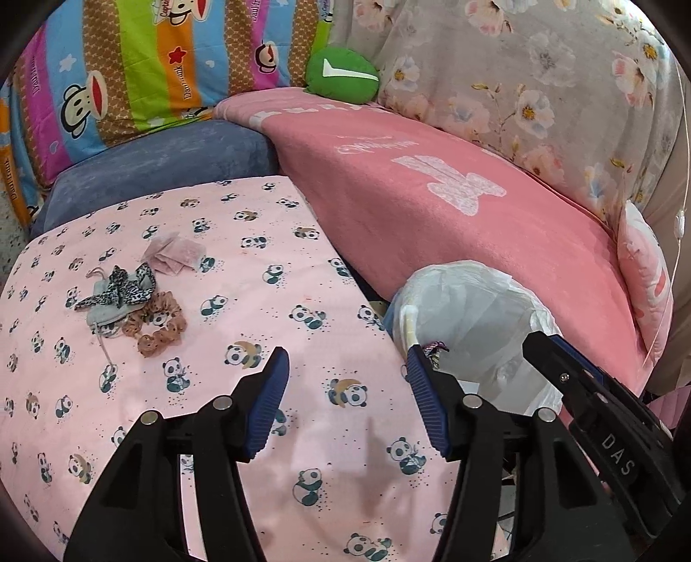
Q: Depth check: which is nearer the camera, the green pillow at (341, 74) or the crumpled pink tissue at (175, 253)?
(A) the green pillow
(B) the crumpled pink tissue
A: B
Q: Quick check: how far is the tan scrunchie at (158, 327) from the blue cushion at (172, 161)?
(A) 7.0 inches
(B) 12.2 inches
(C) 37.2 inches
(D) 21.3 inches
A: D
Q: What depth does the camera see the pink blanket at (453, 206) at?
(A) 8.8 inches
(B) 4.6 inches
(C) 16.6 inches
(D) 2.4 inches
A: C
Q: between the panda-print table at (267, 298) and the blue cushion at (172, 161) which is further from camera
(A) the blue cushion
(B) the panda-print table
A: A
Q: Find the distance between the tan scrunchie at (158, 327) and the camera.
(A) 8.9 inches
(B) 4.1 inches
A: A
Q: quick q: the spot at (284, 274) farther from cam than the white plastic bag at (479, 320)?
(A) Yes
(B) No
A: B
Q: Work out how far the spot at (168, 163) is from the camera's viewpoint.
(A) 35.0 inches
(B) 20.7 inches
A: B
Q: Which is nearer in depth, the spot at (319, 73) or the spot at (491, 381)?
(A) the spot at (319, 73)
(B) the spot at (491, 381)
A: B
